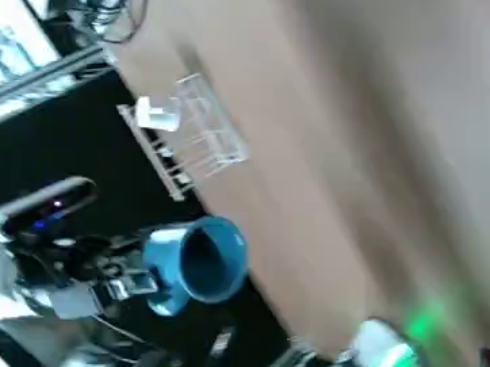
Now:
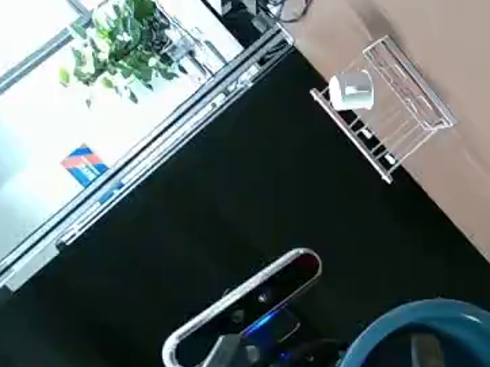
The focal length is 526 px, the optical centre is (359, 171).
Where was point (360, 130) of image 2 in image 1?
[161, 150]
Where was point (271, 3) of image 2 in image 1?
[97, 21]
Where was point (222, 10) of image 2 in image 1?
[45, 15]
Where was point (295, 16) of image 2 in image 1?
[119, 39]
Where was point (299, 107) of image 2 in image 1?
[108, 124]
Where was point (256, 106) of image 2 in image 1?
[62, 114]
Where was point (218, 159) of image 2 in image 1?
[7, 158]
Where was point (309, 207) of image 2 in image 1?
[98, 222]
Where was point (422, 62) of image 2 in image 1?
[226, 101]
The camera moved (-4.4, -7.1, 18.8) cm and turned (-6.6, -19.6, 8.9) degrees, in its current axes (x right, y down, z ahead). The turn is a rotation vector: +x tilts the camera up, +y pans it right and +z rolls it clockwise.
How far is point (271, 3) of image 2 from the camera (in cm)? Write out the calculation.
Match in image 1: (97, 21)
Lens distortion: small
With the camera's turn undone = (97, 21) rotated by (6.6, 19.6, -8.9) degrees = (268, -1)
Parallax in y = -1 - 3 = -4 px, too small to triangulate
Depth by eye ~ 131.1 cm
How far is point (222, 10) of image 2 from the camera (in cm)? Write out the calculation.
Match in image 1: (45, 15)
Lens distortion: small
With the camera's turn undone = (45, 15) rotated by (6.6, 19.6, -8.9) degrees = (226, 5)
Parallax in y = 5 - 10 = -5 px, too small to triangulate
Depth by eye ~ 136.7 cm
